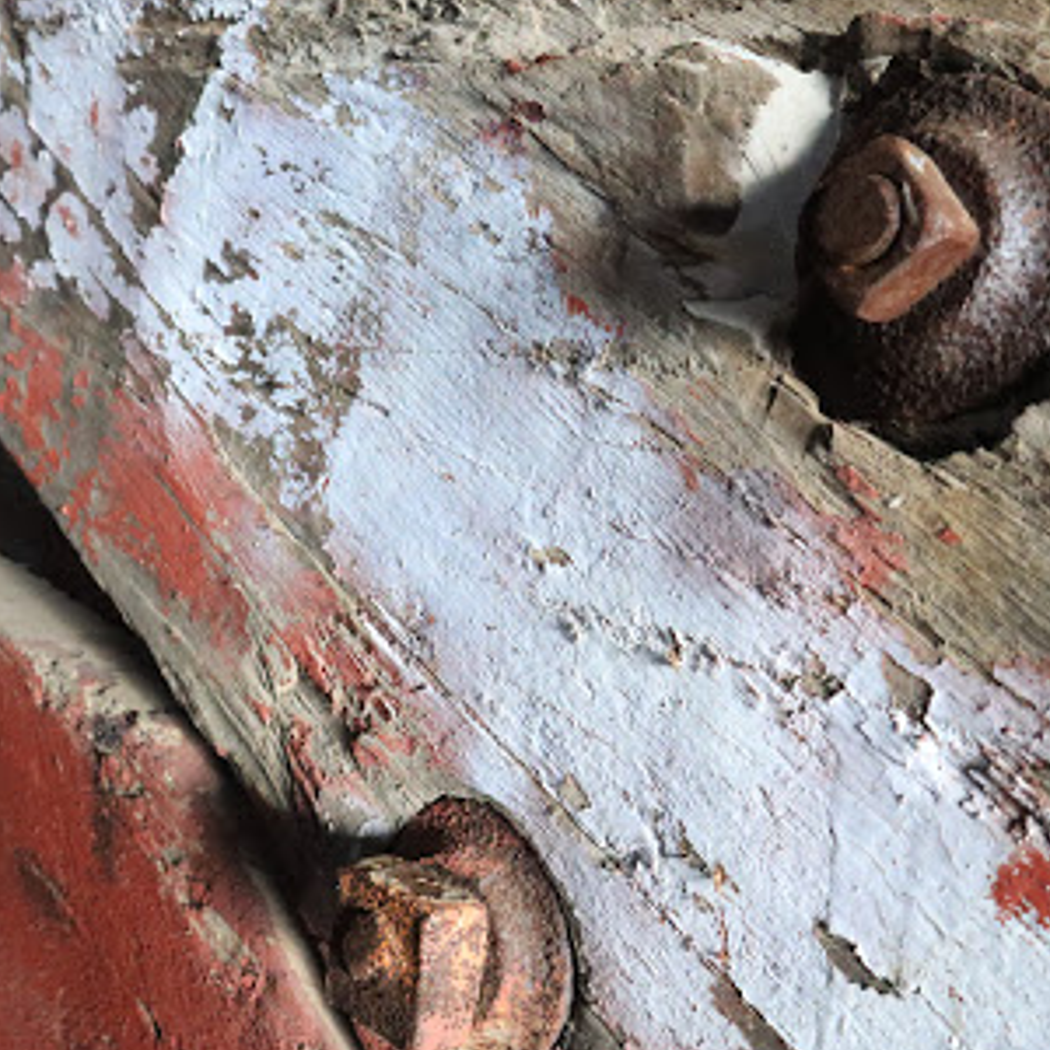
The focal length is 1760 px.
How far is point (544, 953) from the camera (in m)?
0.412
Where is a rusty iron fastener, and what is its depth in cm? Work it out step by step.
Location: (932, 267)
Endpoints: (855, 418), (1027, 92)
Apparent size = sqrt((1027 - 855)^2 + (418 - 92)^2) = 369 px
Physical size: about 7.0 cm
Depth = focal length * physical size / apparent size = 1760 * 7.0 / 369 = 33.4 cm
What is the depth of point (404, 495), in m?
0.436
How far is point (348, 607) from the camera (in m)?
0.452
